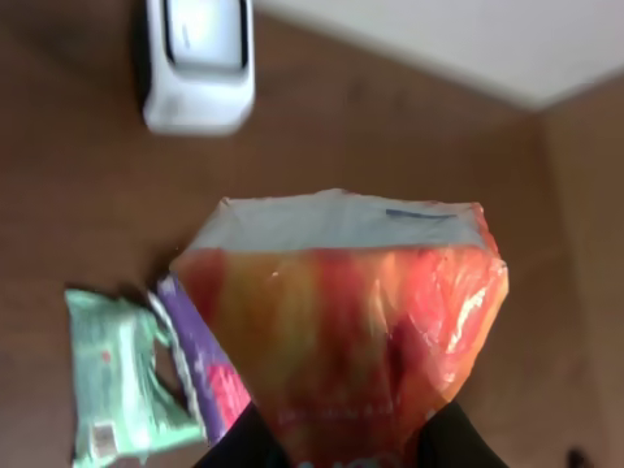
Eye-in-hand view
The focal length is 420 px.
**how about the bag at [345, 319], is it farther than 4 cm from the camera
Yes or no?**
yes

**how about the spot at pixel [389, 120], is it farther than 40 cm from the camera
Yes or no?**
yes

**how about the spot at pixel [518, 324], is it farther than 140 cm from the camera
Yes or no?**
no

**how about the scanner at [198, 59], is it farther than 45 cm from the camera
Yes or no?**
no

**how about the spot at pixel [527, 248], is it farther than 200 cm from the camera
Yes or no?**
no

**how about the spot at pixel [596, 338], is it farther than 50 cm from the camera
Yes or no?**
yes

